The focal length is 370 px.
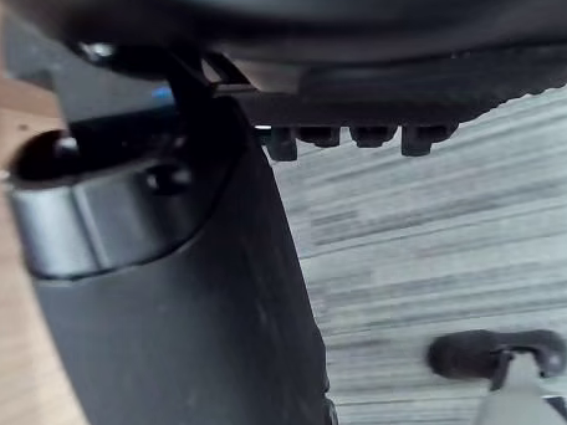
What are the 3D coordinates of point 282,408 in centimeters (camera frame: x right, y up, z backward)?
(0.0, -2.8, -5.4)

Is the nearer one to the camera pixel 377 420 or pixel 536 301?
pixel 536 301

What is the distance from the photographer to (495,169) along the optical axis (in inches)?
20.39

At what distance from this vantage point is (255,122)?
81mm

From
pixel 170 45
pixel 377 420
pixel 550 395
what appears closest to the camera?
pixel 170 45

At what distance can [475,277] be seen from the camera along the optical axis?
1.741 feet

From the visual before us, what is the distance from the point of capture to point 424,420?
565mm

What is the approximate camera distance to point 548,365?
465mm

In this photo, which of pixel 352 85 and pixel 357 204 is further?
pixel 357 204

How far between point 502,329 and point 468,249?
0.406ft

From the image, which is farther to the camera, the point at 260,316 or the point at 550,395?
the point at 550,395

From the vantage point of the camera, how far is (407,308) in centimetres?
59.0

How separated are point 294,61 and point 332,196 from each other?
2.059ft

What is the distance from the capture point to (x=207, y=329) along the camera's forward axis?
0.048m

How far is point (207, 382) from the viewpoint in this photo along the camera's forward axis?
51mm

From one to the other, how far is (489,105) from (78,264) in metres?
0.072

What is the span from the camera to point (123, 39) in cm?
4.5

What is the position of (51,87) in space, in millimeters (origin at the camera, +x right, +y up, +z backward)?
(-28, 15, -48)

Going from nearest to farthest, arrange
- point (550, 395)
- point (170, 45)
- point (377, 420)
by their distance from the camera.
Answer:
point (170, 45) < point (550, 395) < point (377, 420)

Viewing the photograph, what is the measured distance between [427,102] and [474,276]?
543 mm

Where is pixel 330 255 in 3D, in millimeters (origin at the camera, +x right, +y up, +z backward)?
(83, -78, -670)

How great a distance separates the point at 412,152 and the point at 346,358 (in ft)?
1.965

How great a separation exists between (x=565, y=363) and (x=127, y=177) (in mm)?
603
